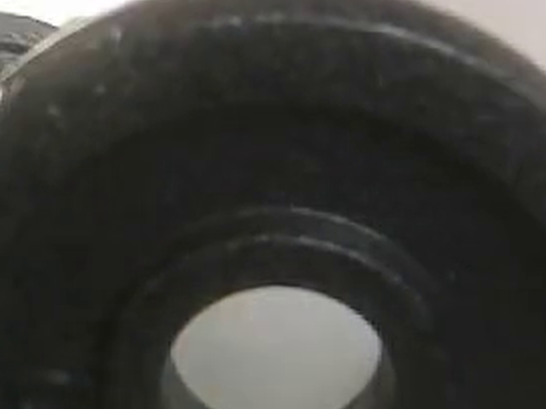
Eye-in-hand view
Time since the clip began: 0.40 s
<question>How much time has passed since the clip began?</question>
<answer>0.40 s</answer>
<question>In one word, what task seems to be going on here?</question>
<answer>Unclear</answer>
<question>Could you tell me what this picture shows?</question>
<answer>A blurry close-up of a dark, round object with a raised rim and a hole in the middle, through which a pale surface can be seen.</answer>
<question>dist point x=109, y=203 to the plate near x=492, y=283? A rough figure will do.</question>
<answer>4 centimetres</answer>
